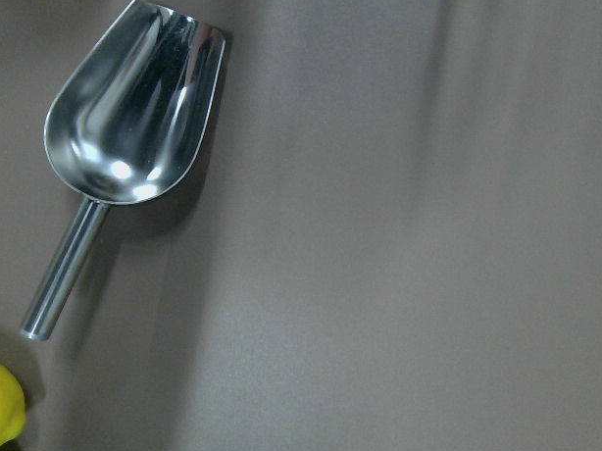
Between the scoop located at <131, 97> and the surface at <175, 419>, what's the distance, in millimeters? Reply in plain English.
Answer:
About 235 millimeters.
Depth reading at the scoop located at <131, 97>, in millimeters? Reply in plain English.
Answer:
Estimated at 301 millimeters.
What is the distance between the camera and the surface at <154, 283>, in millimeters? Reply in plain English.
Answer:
About 336 millimeters.
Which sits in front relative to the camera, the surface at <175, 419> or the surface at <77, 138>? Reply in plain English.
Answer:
The surface at <77, 138>.
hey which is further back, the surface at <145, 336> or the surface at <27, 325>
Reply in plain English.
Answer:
The surface at <145, 336>, I'd say.
